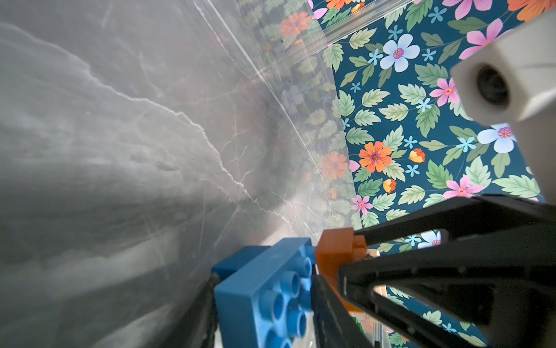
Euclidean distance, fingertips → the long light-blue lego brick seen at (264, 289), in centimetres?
2.9 centimetres.

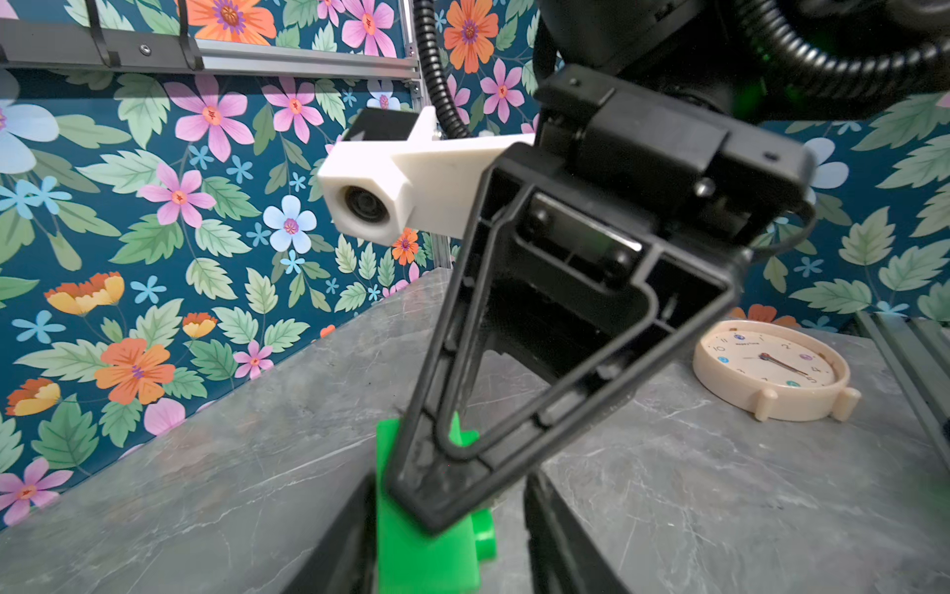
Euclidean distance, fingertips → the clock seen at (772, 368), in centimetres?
43.4 centimetres.

